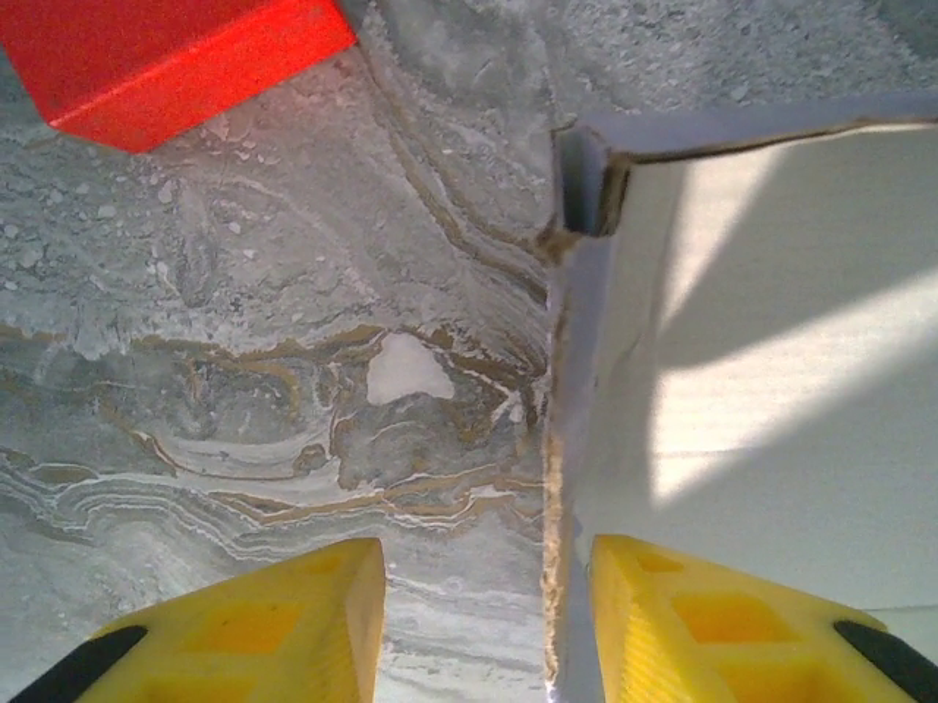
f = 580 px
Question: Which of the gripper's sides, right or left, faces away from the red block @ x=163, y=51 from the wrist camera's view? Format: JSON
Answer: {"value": "right"}

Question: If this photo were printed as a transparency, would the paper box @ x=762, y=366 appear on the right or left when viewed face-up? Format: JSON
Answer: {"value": "right"}

